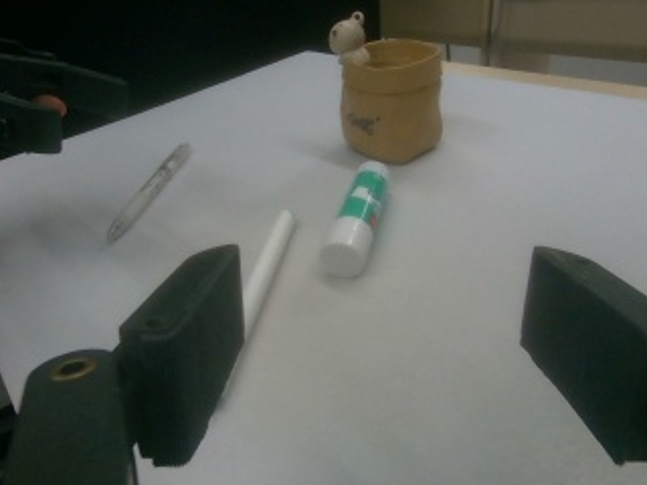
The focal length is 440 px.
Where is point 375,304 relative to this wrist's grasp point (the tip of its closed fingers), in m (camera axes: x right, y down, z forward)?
(0.014, 0.026, 0.120)

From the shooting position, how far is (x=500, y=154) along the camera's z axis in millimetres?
342

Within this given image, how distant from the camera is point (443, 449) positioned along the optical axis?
0.540ft

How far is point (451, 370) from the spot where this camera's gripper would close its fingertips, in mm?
104

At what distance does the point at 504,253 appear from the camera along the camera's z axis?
0.814 ft

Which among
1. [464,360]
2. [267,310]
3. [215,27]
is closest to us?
[464,360]

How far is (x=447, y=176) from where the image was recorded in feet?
1.067

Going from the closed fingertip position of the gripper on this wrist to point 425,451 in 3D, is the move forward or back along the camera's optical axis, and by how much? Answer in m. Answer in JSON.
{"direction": "forward", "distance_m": 0.053}

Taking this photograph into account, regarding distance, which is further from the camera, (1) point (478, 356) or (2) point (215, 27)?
(2) point (215, 27)

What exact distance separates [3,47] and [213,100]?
0.272m

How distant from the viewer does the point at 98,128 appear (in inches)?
20.23

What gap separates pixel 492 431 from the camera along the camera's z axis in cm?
16.7

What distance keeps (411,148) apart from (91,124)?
0.407 metres

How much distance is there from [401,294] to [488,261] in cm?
5.5

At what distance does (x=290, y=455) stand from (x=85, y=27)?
2.037ft

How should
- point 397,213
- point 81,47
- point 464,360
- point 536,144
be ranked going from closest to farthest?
point 464,360, point 397,213, point 536,144, point 81,47

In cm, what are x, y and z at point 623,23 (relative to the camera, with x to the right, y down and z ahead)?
(91.9, -67.1, 129.4)

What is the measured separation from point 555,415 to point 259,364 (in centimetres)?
12.9

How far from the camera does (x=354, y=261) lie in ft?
0.792

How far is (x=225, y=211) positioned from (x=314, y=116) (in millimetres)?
181

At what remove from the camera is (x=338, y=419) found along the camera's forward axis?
0.596 ft

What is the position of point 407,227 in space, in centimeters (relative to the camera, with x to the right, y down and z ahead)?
(5.4, -1.0, 28.2)

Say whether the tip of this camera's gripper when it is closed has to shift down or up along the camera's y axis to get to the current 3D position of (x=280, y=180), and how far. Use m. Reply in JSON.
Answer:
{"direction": "up", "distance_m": 0.056}

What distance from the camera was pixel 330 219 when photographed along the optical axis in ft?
0.993

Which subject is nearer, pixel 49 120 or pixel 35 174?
pixel 49 120

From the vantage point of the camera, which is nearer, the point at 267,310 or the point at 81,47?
the point at 267,310

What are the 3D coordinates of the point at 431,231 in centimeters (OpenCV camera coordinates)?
(6.9, -0.7, 27.5)
